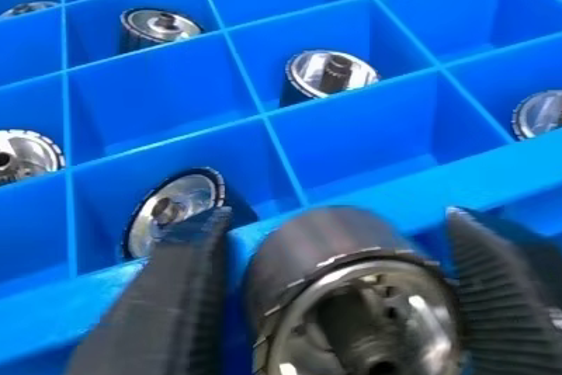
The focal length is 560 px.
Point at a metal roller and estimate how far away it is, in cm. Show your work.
Position in the image: (353, 316)
Edges: (253, 337), (455, 312)
Apparent span = sqrt((455 - 253)**2 + (337 - 312)**2) = 204 px
True span ~ 3.1 cm
Depth = focal length * true span / apparent span = 560 * 3.1 / 204 = 8.5 cm
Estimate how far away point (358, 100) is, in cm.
15.9
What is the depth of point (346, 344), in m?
0.08
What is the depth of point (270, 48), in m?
0.20
